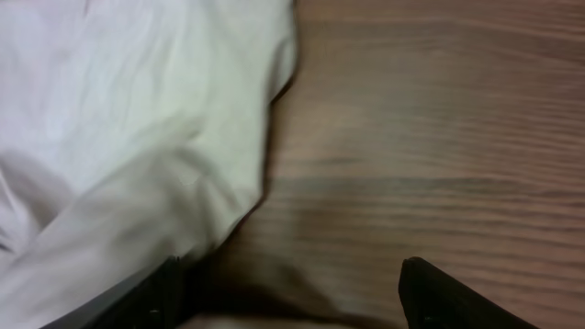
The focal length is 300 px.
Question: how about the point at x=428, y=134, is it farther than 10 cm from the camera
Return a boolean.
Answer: True

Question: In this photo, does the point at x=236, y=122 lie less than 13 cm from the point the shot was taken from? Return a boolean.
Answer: False

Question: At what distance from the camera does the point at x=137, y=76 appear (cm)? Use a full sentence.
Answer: In camera coordinates, the point at x=137, y=76 has a depth of 23.2 cm.

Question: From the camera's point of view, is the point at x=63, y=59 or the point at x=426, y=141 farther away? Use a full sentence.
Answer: Ranking the point at x=426, y=141 and the point at x=63, y=59 by depth, the farther comes out as the point at x=63, y=59.

